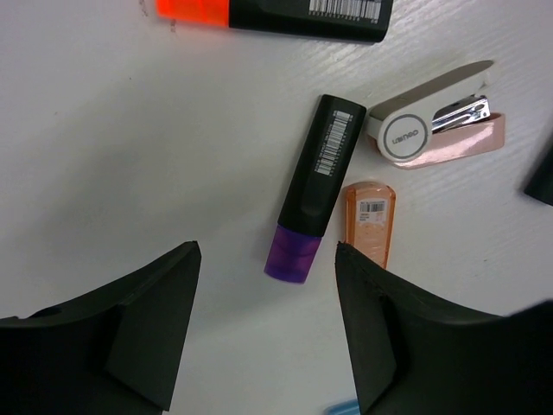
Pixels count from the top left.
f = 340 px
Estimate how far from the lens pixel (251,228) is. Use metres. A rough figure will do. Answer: 0.20
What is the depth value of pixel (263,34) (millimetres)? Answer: 162
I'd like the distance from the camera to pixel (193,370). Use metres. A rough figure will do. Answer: 0.24
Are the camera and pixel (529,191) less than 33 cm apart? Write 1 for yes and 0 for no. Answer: 1
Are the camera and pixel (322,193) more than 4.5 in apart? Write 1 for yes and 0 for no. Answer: 1
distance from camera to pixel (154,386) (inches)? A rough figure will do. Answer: 4
